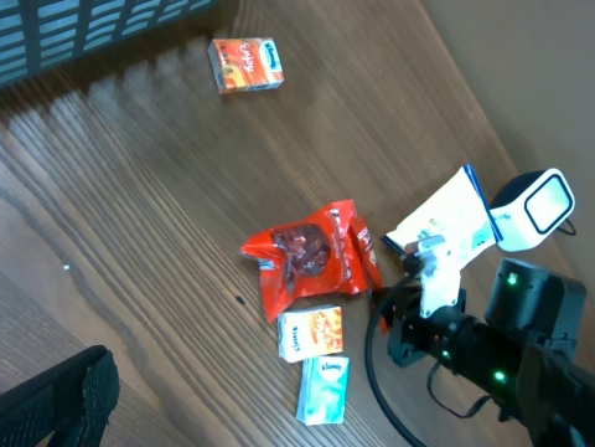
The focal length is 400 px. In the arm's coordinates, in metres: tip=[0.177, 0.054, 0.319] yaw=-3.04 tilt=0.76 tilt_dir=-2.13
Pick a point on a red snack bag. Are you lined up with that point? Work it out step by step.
Red snack bag: pixel (308, 253)
Spot straight below the gripper: (139, 293)
Gap right in the image ≈ 0.159 m
Gap up in the image ≈ 0.042 m
Image right, in the arm's axes = (cos(yaw), sin(yaw)) = (cos(-3.04), sin(-3.04)) = (-0.995, -0.101)
Image up, in the arm's axes = (-sin(yaw), cos(yaw)) = (0.101, -0.995)
Move = gap right * image right + gap up * image up = 0.159 * (-0.995, -0.101) + 0.042 * (0.101, -0.995) = (-0.154, -0.058) m
New position = tip + move = (0.177, 0.054) + (-0.154, -0.058) = (0.023, -0.004) m
Distance to move = sqrt((-0.154)^2 + (-0.058)^2) = 0.165 m
Lined up (within 0.02 m)? 0.165 >= 0.02, so no
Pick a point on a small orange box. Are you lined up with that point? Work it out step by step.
Small orange box: pixel (244, 57)
Spot straight below the gripper: (139, 293)
Gap right in the image ≈ 0.087 m
Gap up in the image ≈ 0.252 m
Image right, in the arm's axes = (cos(yaw), sin(yaw)) = (cos(-3.04), sin(-3.04)) = (-0.995, -0.101)
Image up, in the arm's axes = (-sin(yaw), cos(yaw)) = (0.101, -0.995)
Move = gap right * image right + gap up * image up = 0.087 * (-0.995, -0.101) + 0.252 * (0.101, -0.995) = (-0.061, -0.260) m
New position = tip + move = (0.177, 0.054) + (-0.061, -0.260) = (0.116, -0.206) m
Distance to move = sqrt((-0.061)^2 + (-0.260)^2) = 0.267 m
Lined up (within 0.02 m)? 0.267 >= 0.02, so no
